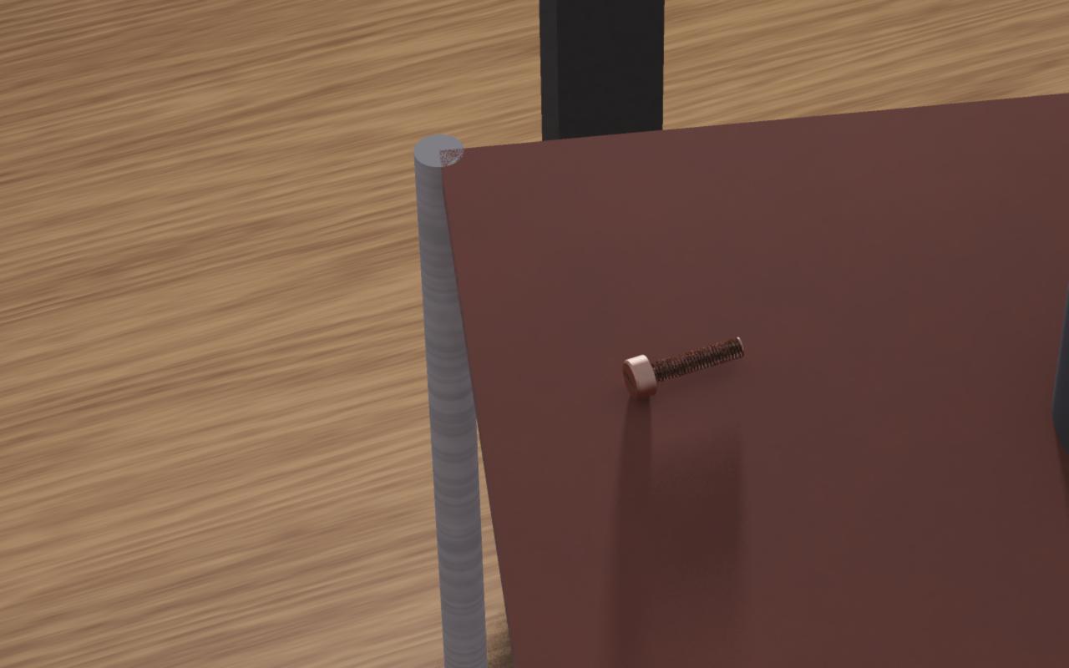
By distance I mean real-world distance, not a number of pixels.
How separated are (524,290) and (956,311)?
0.333 ft

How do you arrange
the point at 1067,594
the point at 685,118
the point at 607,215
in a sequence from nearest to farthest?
the point at 1067,594 → the point at 607,215 → the point at 685,118

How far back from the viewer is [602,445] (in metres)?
0.681

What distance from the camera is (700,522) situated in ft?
2.176

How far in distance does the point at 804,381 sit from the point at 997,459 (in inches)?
1.91

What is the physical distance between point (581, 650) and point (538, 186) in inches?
5.87

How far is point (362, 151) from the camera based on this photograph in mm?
2905

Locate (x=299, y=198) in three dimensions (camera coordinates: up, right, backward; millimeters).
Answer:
(128, -221, -2857)

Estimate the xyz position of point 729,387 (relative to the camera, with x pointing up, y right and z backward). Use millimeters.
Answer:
(-12, 45, -693)

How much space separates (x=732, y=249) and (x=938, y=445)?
7.9 centimetres

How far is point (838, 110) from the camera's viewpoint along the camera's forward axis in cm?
293.6

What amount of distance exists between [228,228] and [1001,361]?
2.169 metres

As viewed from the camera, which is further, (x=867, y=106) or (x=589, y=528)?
(x=867, y=106)

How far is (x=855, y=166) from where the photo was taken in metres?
0.748

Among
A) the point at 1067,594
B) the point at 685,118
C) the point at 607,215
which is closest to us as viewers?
the point at 1067,594

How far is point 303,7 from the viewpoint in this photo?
10.073ft

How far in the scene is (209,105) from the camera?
2.959m

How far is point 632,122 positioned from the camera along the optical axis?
7.141 feet

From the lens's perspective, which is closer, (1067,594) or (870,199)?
(1067,594)

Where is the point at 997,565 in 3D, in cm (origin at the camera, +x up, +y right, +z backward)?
(-5.0, 10.0, -65.2)

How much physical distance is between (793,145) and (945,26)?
231.4 centimetres

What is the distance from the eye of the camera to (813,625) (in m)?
0.641
